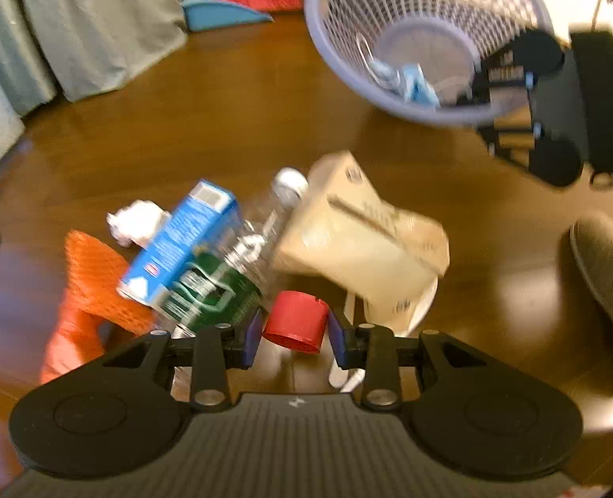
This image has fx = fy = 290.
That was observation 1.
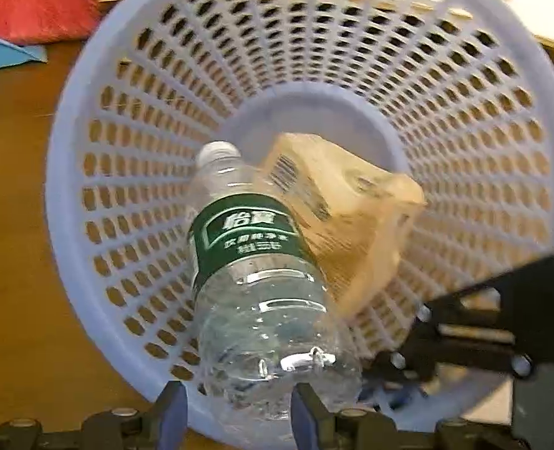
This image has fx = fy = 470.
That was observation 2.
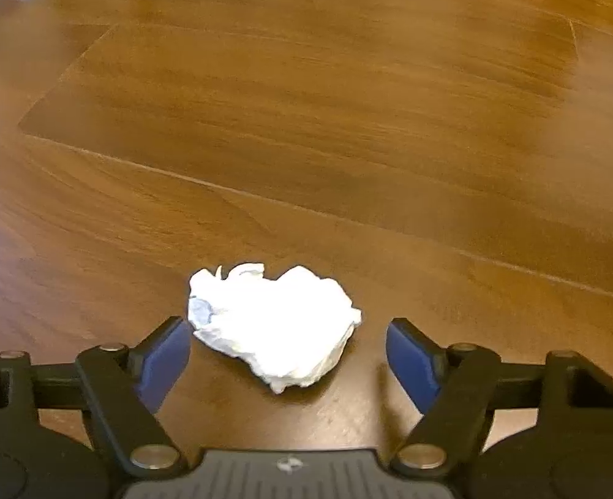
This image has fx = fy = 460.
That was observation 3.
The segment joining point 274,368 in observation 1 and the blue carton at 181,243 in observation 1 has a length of 13 cm.
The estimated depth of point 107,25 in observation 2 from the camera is 18 cm.
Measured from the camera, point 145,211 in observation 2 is 25 cm away.
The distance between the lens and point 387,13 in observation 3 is 33 cm.
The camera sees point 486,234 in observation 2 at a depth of 24 cm.
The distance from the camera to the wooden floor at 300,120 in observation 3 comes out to 27 cm.
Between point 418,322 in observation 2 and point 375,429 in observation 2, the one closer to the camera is point 375,429 in observation 2.
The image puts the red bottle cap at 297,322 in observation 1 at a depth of 14 cm.
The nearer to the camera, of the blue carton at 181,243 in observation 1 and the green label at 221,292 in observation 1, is the green label.
